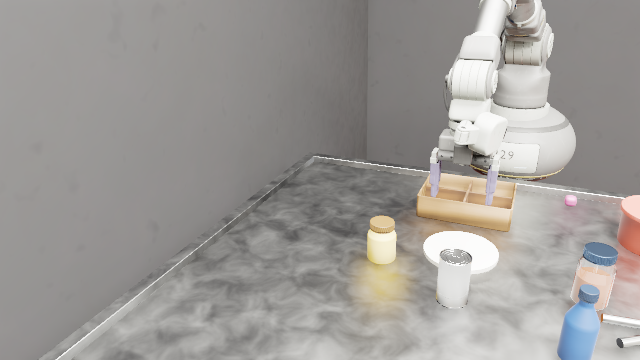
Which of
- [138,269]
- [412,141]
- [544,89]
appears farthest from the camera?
[412,141]

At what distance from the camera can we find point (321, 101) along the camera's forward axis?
189.2 cm

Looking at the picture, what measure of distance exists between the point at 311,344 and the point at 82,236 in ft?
1.70

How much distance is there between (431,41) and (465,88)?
148.1 cm

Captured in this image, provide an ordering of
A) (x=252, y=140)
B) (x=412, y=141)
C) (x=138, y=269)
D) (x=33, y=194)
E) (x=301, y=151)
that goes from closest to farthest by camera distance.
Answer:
(x=33, y=194)
(x=138, y=269)
(x=252, y=140)
(x=301, y=151)
(x=412, y=141)

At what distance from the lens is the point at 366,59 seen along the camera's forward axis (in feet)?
7.60

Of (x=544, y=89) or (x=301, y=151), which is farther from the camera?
(x=301, y=151)

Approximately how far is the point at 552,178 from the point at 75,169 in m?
2.03

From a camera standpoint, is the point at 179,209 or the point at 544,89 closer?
the point at 179,209

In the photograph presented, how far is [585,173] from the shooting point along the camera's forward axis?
2.11 meters

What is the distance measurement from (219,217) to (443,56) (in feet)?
4.55

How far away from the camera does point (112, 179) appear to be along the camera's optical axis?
0.98 m

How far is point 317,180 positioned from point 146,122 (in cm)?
52.9

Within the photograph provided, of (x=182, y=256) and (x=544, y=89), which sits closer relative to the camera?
(x=182, y=256)

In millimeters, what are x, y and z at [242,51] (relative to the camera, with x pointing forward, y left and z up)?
(1339, 225, 373)

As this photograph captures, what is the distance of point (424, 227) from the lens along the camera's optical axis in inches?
43.57

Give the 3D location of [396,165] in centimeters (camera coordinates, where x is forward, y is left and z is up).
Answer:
(141.5, -23.5, 4.5)

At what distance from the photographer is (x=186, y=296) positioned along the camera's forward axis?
2.936ft

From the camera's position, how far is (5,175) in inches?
30.42

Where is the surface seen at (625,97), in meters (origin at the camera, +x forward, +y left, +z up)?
(1.931, -1.280, 0.346)

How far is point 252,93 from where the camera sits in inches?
55.82

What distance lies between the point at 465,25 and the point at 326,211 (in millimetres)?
1342

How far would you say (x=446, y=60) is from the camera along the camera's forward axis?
217.5 centimetres
